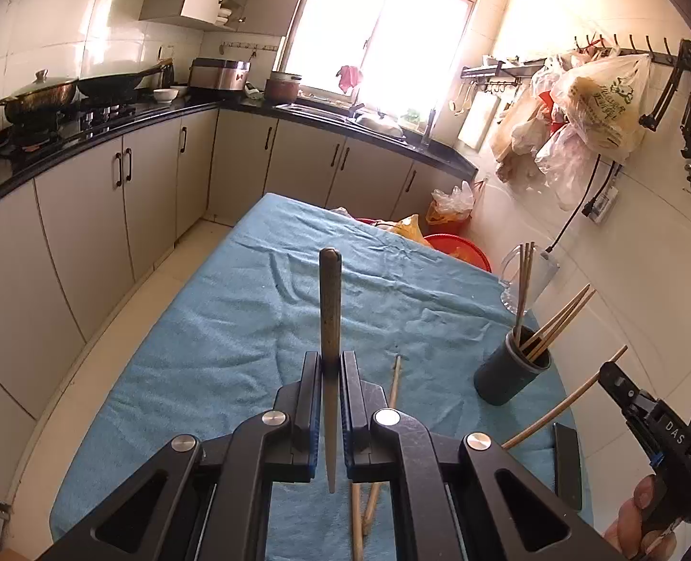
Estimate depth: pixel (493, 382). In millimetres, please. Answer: It's 360 millimetres away.
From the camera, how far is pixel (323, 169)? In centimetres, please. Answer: 148.7 centimetres, roughly.
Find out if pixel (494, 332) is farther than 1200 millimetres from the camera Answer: Nope.
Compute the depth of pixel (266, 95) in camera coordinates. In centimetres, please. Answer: 154.9 centimetres from the camera.
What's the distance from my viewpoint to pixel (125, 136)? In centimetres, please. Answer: Pixel (125, 136) sits about 69.8 centimetres away.
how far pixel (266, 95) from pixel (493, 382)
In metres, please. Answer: Roughly 1.907 metres.
